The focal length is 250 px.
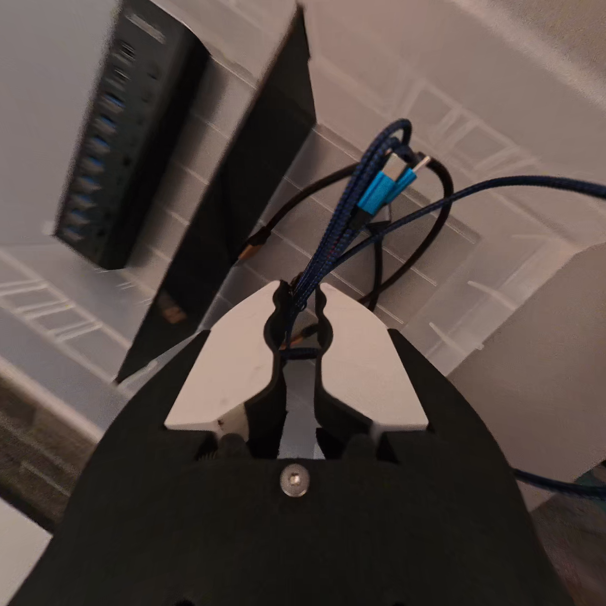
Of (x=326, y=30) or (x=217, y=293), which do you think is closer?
(x=326, y=30)

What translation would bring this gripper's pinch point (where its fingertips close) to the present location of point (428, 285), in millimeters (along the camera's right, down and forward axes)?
(88, -3, 33)

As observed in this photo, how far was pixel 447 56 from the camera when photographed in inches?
2.98

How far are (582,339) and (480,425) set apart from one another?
17.3cm

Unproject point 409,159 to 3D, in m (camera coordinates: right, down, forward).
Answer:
(0.044, -0.059, 0.104)

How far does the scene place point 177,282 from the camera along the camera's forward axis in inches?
5.39

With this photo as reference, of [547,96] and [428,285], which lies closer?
[547,96]

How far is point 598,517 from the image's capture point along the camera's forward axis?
1.002 meters

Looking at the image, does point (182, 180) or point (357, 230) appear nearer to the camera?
point (357, 230)

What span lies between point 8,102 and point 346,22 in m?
0.279

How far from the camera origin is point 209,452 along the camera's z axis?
61 millimetres

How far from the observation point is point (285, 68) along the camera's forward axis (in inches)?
4.05

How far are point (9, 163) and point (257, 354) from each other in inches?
11.73

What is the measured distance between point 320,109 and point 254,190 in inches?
2.40

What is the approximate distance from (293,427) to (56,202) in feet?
0.908

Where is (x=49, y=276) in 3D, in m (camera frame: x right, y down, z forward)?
(-0.179, -0.019, 0.180)

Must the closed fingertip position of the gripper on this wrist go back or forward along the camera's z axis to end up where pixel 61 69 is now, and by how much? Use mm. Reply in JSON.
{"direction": "forward", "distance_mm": 43}

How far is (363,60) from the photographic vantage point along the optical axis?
97mm

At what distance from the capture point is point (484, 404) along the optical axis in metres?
0.189

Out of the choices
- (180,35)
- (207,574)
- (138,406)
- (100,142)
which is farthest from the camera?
(100,142)

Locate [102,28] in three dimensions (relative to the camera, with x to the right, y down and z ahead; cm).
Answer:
(-13.8, -18.8, 17.4)

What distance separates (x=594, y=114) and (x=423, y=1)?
5.3 cm

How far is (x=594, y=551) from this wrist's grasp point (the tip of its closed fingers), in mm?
1799

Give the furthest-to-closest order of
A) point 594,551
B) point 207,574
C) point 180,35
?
1. point 594,551
2. point 180,35
3. point 207,574

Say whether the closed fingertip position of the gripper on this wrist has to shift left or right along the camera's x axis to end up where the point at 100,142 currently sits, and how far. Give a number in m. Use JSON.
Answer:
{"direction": "left", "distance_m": 0.133}

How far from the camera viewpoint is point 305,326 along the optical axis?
0.650 ft

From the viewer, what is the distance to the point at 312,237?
0.183 metres
